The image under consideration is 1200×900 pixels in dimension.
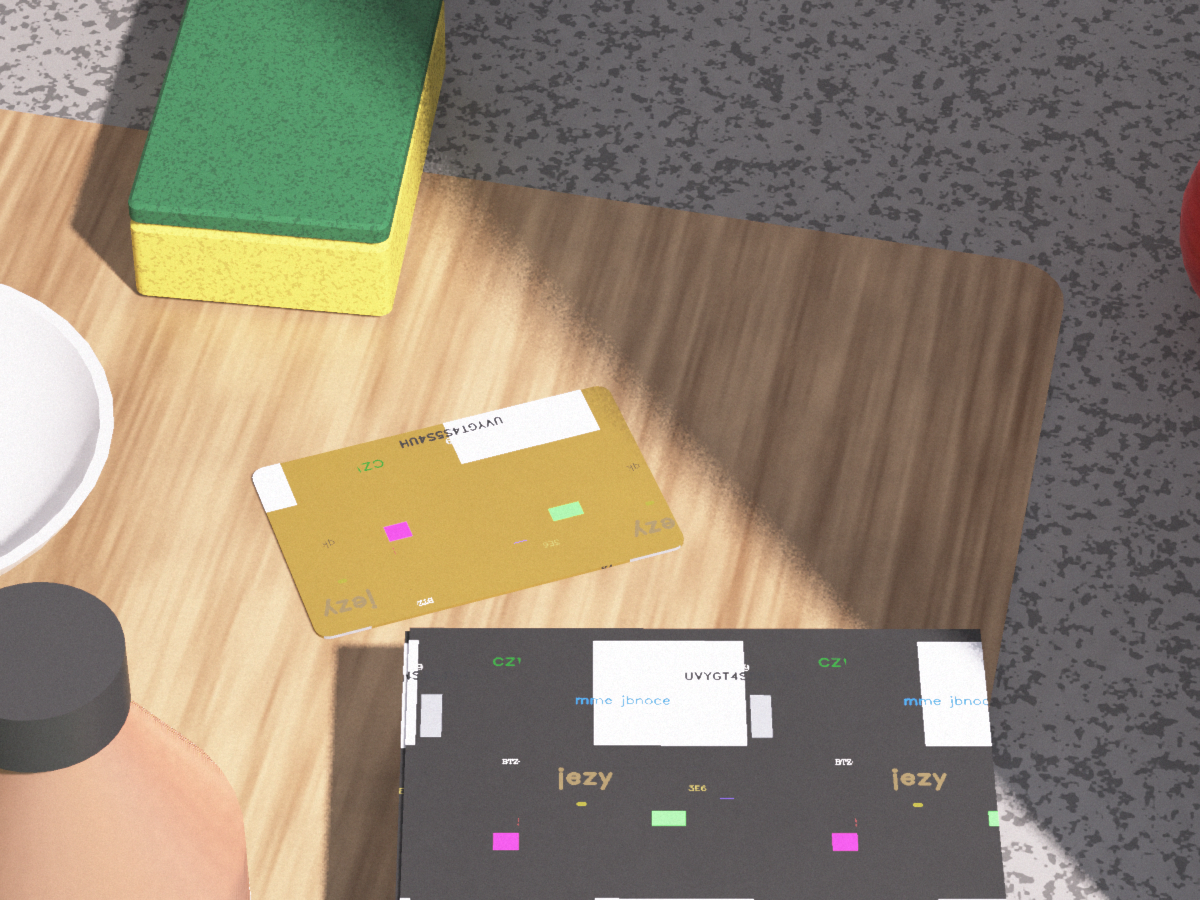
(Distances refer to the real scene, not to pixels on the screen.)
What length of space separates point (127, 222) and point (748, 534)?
0.586ft

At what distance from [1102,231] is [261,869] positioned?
27.5 cm

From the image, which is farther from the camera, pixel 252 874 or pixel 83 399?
pixel 83 399

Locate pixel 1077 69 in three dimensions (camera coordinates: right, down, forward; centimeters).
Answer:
(12.0, -9.6, 101.9)

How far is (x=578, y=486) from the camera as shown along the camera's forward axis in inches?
35.96

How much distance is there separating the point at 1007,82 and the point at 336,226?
0.188 m

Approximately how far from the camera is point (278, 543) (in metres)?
0.901

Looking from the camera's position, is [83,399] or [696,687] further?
[83,399]

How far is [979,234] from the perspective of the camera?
976 millimetres

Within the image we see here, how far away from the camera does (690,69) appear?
101.7 centimetres

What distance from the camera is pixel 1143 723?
0.868 m

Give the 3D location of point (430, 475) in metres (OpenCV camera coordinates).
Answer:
(-0.038, 0.006, 0.915)

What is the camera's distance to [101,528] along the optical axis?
904 mm

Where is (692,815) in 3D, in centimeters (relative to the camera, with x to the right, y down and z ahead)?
(1.9, 7.3, 81.0)

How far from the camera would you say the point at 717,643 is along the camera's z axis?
84.2 centimetres

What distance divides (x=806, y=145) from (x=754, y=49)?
3.8 centimetres

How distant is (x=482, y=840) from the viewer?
805 mm

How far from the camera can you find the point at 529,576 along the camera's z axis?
0.894 meters

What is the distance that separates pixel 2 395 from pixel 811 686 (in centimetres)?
20.9

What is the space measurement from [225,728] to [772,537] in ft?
0.432
